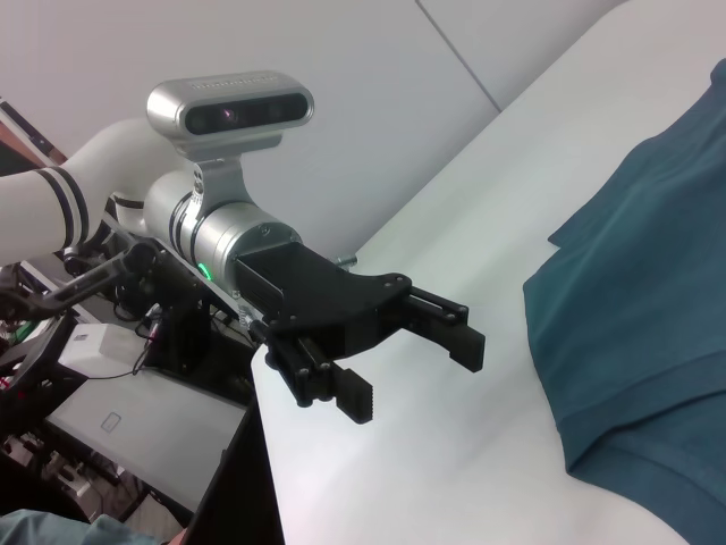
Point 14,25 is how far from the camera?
The distance between the lens and point 14,25 is 27.1 inches.
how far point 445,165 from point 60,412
The distance separating point 445,165 and point 60,412 is roughly 49.5 inches.
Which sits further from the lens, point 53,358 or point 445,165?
From the camera's viewpoint, the farther of point 445,165 and point 53,358 is point 53,358.
